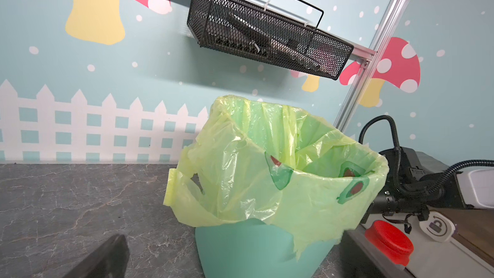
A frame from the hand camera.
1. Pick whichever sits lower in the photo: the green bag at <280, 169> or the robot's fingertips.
the robot's fingertips
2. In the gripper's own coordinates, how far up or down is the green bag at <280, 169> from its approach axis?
down 1.2 inches
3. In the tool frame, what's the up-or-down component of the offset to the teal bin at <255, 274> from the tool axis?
down 7.1 inches
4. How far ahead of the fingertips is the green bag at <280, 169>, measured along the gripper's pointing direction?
3.7 inches
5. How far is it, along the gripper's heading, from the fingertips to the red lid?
7.6 inches
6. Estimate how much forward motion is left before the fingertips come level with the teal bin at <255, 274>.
3.7 inches
